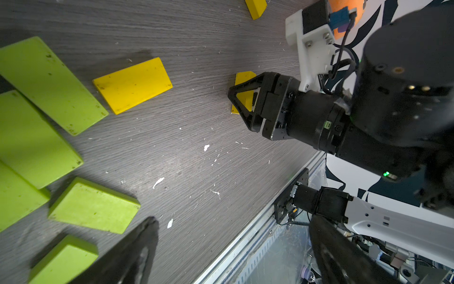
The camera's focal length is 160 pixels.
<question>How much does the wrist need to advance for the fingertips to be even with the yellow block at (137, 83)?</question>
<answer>About 93 mm</answer>
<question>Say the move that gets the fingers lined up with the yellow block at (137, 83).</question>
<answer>Left by 88 mm; up by 63 mm</answer>
